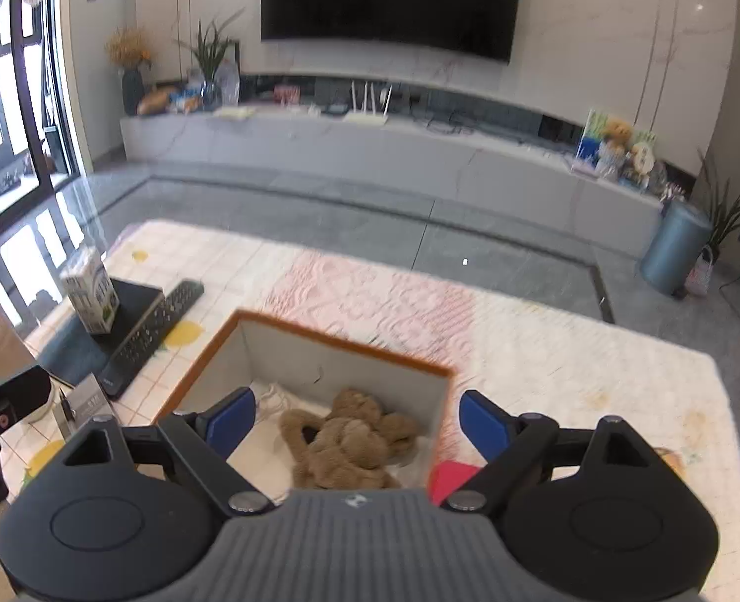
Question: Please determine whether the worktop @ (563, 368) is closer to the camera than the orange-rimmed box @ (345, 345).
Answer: no

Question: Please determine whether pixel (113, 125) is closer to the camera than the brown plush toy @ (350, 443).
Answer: no

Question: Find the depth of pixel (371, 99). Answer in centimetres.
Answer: 160.0 cm

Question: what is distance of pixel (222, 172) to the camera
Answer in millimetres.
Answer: 1782 mm

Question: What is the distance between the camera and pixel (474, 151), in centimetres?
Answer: 146.3 cm

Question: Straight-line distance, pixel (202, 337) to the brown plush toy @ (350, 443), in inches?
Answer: 10.9 in

